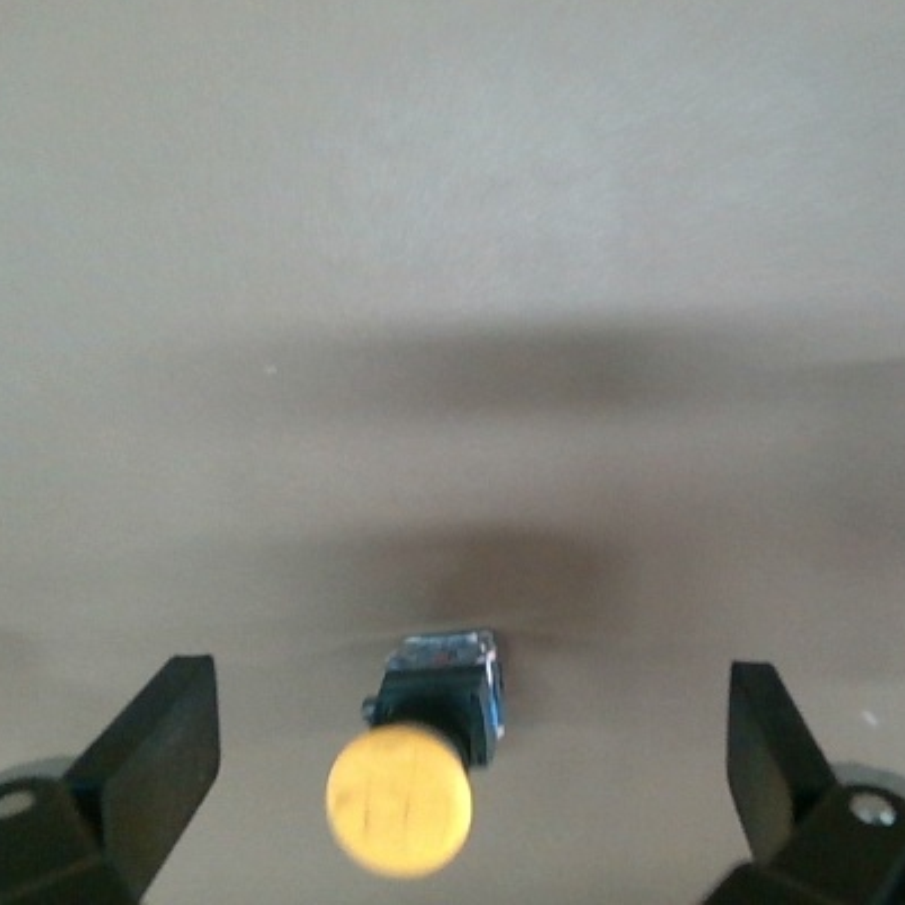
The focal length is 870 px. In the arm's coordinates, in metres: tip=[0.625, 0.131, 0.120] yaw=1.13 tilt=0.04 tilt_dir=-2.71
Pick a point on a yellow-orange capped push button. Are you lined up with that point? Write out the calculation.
Yellow-orange capped push button: pixel (406, 789)
Going straight down, the gripper lands at: (515, 513)
Gap right in the image ~ -0.025 m
Gap up in the image ~ -0.053 m
Image right, in the arm's axes = (cos(yaw), sin(yaw)) = (cos(1.13), sin(1.13)) = (0.427, 0.904)
Image up, in the arm's axes = (-sin(yaw), cos(yaw)) = (-0.904, 0.427)
Move = gap right * image right + gap up * image up = -0.025 * (0.427, 0.904) + (-0.053) * (-0.904, 0.427) = (0.037, -0.045) m
Target = tip + move = (0.625, 0.131) + (0.037, -0.045) = (0.662, 0.086) m
Distance to move = sqrt(0.037**2 + (-0.045)**2) = 0.058 m
Lined up (within 0.02 m)? 0.058 >= 0.02, so no
